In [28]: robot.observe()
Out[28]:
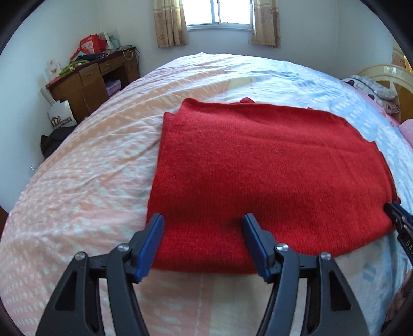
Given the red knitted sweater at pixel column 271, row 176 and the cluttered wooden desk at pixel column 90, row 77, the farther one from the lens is the cluttered wooden desk.
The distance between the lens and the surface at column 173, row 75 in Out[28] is 44.3 cm.
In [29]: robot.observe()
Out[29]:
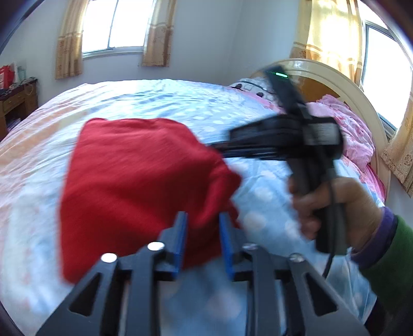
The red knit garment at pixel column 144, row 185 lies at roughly 13.8 cm from the camera.
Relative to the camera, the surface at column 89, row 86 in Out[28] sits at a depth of 101.7 cm.
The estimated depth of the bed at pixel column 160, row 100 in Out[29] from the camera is 52.9 cm.
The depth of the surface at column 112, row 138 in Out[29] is 18.0 cm.
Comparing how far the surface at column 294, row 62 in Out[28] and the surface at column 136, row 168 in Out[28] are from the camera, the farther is the surface at column 294, row 62 in Out[28].
